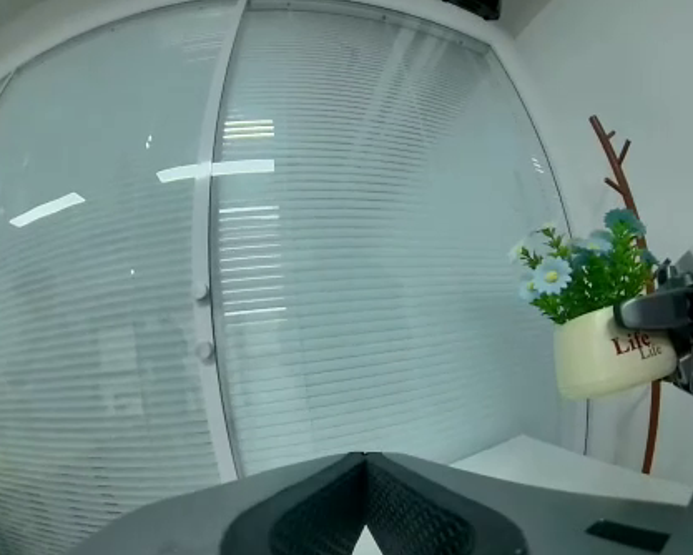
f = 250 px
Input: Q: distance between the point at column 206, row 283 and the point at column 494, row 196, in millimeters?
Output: About 613 millimeters
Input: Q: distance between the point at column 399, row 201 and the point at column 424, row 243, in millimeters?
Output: About 92 millimeters
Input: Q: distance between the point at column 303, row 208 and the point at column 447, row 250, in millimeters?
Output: About 281 millimeters
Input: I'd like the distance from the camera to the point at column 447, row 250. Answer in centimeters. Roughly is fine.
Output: About 48 centimeters
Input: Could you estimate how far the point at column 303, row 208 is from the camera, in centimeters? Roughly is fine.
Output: About 43 centimeters
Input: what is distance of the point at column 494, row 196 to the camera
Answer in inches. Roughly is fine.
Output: About 21 inches
